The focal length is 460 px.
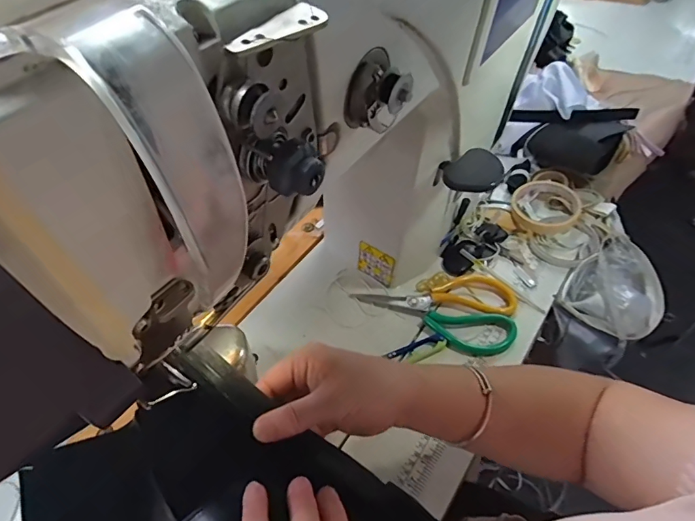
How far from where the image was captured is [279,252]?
1.996ft

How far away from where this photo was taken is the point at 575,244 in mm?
595

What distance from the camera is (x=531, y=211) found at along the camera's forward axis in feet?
2.094

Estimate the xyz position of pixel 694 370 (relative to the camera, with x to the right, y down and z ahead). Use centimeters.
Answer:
(94.4, 29.9, 123.7)

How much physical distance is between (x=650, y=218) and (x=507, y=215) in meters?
1.201

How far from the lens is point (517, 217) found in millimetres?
619

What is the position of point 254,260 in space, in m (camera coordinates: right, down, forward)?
(-0.044, 0.000, 0.216)

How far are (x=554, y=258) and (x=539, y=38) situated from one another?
0.875 ft

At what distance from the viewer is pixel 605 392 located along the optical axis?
1.224ft

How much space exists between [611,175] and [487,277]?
0.350 m

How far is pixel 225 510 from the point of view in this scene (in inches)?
10.70

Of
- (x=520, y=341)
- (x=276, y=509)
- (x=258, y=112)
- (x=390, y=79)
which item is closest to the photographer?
(x=258, y=112)

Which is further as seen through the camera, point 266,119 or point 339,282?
point 339,282

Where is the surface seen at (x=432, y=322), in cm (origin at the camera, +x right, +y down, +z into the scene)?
(9.9, 7.2, 53.1)

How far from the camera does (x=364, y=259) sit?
1.840ft

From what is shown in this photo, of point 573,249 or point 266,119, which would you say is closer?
point 266,119

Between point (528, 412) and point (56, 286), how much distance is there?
0.357 m

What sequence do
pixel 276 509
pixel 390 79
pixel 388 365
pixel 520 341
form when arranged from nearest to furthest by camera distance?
pixel 390 79
pixel 276 509
pixel 388 365
pixel 520 341

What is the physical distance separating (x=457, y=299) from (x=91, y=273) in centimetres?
45.7

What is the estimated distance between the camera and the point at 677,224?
5.003 feet

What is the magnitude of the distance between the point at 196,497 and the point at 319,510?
76 mm

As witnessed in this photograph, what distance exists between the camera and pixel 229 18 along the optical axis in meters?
0.149
